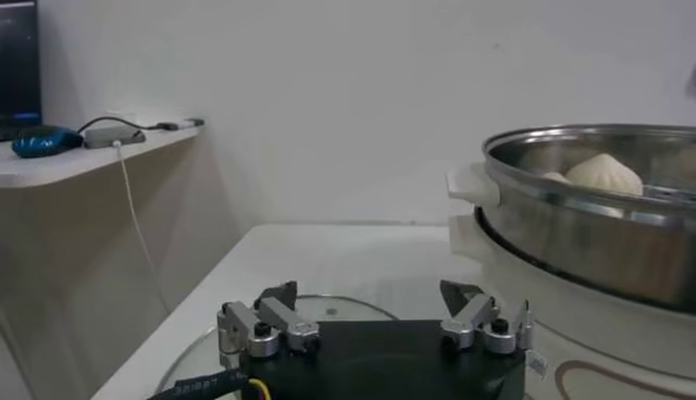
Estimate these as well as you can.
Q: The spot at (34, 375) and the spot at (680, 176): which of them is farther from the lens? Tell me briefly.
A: The spot at (34, 375), it's more distant.
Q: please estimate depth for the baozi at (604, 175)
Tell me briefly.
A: I'd say 373 mm.
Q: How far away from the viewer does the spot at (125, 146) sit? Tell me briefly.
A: The depth is 528 mm.
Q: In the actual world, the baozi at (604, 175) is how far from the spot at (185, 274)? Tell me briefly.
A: That's roughly 839 mm.
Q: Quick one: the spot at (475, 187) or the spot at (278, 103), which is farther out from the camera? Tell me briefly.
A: The spot at (278, 103), by depth.
